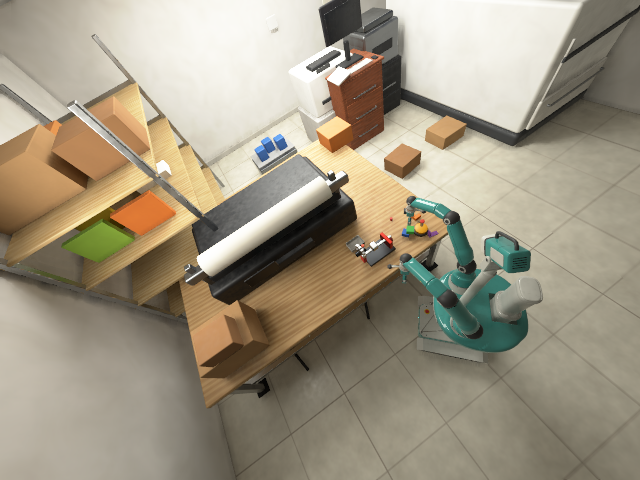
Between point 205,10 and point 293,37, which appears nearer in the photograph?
point 205,10

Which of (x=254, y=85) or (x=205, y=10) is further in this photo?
(x=254, y=85)

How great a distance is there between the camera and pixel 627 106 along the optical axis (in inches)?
113.63

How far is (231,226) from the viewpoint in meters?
2.040

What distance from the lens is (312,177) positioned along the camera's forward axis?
2.090m

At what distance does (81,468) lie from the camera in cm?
123.4

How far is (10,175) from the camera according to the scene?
4.673 ft

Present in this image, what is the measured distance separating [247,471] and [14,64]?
17.556 ft

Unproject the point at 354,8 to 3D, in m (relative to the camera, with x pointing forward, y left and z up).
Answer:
(2.747, -0.412, 2.764)

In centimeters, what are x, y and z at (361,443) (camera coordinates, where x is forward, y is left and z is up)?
(194.9, -35.1, -172.4)

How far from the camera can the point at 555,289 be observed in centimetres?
214.6

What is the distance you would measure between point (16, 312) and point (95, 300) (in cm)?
50.8

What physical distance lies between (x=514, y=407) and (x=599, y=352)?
2.714 feet

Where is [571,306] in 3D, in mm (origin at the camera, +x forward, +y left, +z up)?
(2051, -2241, -593)

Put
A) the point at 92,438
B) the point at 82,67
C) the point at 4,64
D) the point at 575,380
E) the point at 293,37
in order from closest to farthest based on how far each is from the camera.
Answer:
the point at 92,438
the point at 575,380
the point at 4,64
the point at 82,67
the point at 293,37

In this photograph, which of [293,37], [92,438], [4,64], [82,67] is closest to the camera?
[92,438]

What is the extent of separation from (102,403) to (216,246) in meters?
1.240

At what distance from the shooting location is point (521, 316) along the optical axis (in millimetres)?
1411

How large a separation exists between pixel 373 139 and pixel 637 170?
305.6 cm

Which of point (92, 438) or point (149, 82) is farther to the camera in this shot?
point (149, 82)

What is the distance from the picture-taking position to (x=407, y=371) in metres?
2.121

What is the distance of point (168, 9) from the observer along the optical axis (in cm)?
320.4

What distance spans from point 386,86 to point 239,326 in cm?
413.3
